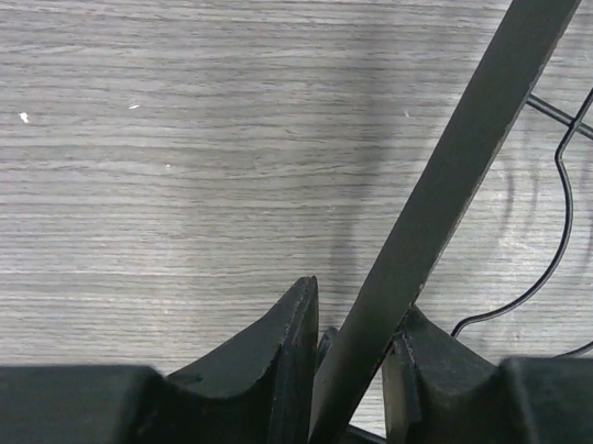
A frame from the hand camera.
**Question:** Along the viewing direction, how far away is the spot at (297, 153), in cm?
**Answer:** It's 16.7cm away.

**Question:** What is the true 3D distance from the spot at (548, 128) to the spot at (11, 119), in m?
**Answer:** Somewhere around 0.184m.

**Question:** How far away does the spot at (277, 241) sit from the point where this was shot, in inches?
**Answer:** The depth is 6.8in.

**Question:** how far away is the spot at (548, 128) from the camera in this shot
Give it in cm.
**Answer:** I'd estimate 16.0cm.

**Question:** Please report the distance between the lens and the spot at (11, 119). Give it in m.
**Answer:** I'd estimate 0.171m.

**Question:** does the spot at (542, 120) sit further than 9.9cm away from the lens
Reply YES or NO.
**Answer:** YES

